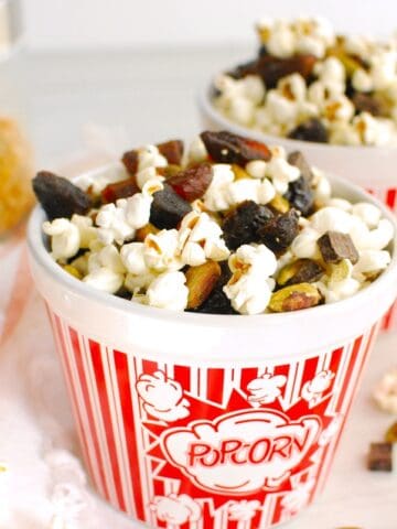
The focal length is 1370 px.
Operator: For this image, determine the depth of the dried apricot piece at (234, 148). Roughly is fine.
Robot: Its depth is about 53 centimeters.
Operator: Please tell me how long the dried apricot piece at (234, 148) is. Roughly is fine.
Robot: Somewhere around 3 centimeters.
